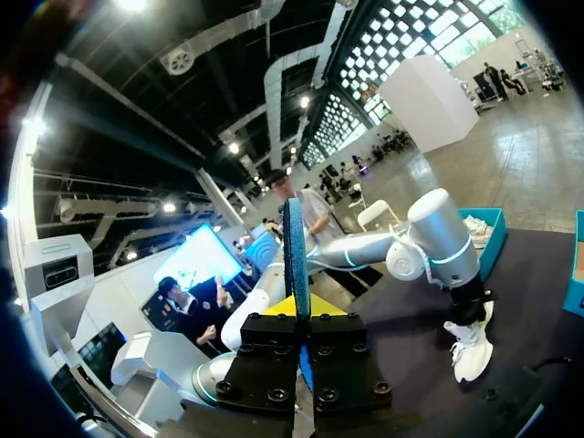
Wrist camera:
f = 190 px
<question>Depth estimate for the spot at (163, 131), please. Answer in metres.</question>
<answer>About 3.21 m.</answer>
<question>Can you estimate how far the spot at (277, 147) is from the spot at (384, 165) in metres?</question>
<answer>About 4.20 m.</answer>
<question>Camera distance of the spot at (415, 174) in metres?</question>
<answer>About 4.27 m.</answer>
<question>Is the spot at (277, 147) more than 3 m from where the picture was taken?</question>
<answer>Yes.</answer>
